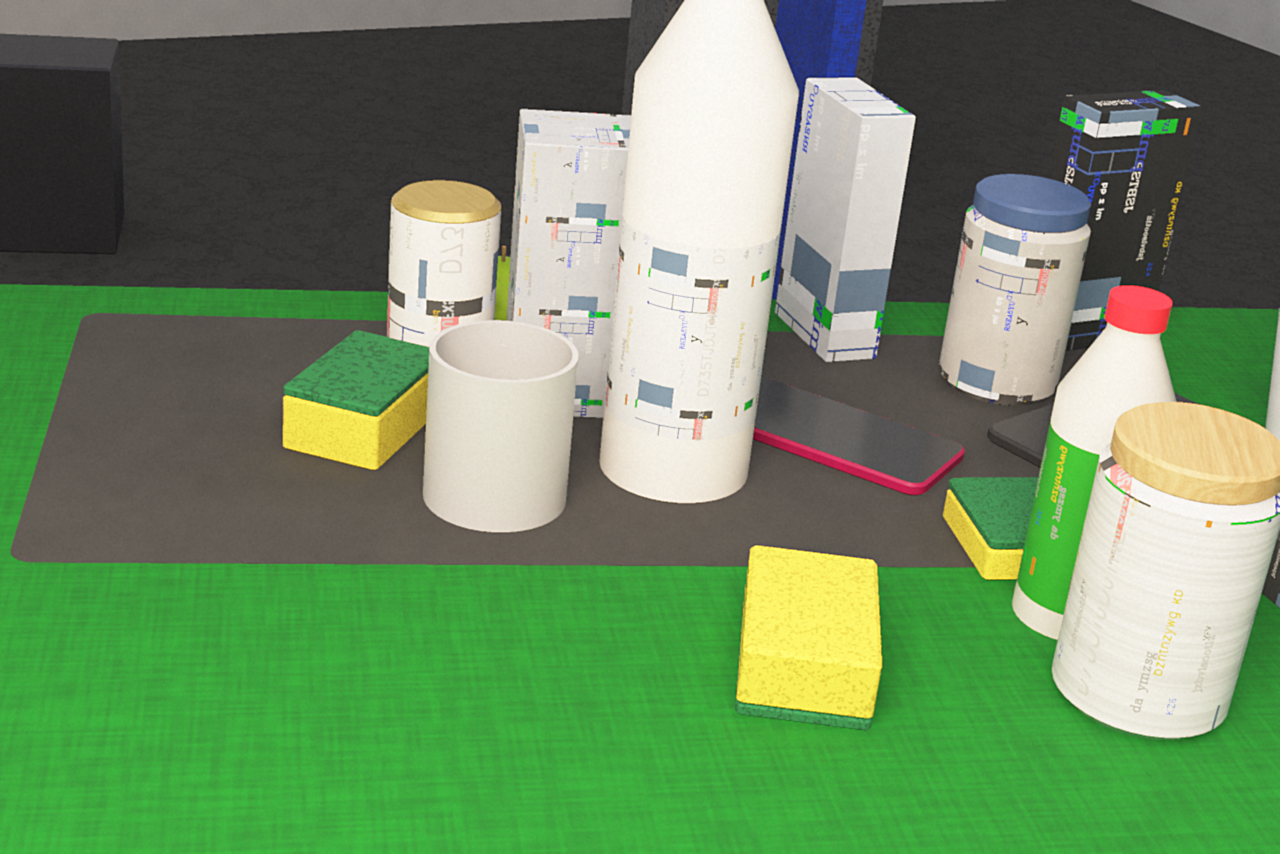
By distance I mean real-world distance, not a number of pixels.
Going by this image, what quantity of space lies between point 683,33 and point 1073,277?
13.94 inches

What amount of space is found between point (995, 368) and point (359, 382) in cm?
41.4

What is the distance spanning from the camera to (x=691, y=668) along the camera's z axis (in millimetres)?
907

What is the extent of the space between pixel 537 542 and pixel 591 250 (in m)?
0.19

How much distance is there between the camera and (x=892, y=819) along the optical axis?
815mm

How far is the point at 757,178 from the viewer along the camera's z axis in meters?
0.98

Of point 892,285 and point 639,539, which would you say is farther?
point 892,285

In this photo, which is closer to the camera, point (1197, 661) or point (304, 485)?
point (1197, 661)

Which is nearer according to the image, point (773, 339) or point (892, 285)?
point (773, 339)

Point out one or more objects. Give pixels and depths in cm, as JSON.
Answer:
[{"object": "jar", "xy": [1015, 289], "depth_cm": 117.5}, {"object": "box", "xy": [1123, 190], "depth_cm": 126.5}]

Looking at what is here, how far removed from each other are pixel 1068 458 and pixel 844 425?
24.0cm

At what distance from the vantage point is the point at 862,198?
3.948 ft

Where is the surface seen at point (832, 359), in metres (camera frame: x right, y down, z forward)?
(0.130, -0.046, 1.253)

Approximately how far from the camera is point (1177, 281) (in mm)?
3517

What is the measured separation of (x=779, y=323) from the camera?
1307 mm

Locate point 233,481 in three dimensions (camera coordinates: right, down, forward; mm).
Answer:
(-226, 30, 1031)

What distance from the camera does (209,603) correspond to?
919 millimetres

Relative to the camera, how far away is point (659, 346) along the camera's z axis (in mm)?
1018
